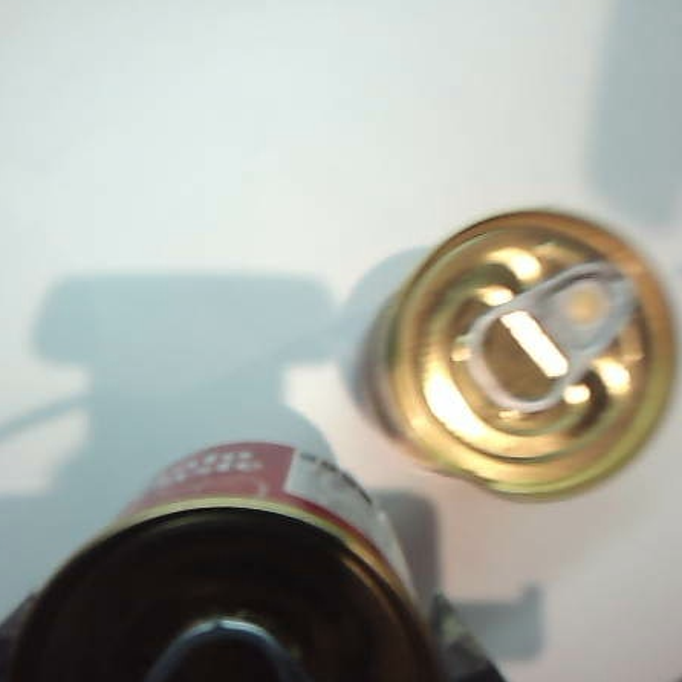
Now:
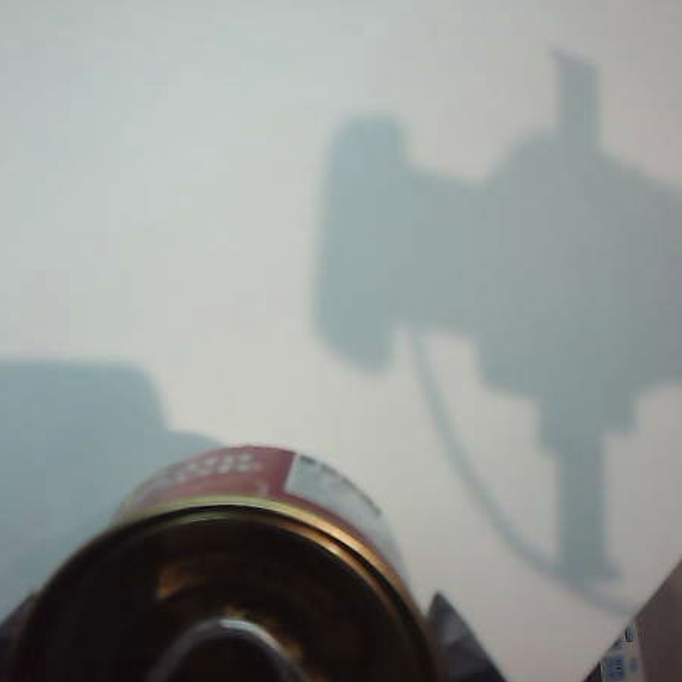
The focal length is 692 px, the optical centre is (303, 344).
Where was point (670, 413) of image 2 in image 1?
out of view
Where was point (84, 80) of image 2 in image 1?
out of view
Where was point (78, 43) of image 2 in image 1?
out of view
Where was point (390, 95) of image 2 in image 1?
out of view
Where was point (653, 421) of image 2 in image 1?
out of view
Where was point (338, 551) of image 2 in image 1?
moved
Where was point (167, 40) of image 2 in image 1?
out of view
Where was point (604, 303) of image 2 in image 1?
out of view
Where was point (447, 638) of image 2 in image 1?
on the gripper
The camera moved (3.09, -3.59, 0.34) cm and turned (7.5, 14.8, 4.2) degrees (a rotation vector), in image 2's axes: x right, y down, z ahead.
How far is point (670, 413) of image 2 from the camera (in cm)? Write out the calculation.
Match in image 1: out of view, so can't triangulate
Estimated depth ≈ 25.2 cm
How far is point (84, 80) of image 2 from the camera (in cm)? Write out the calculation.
Match in image 1: out of view, so can't triangulate
Estimated depth ≈ 22.3 cm
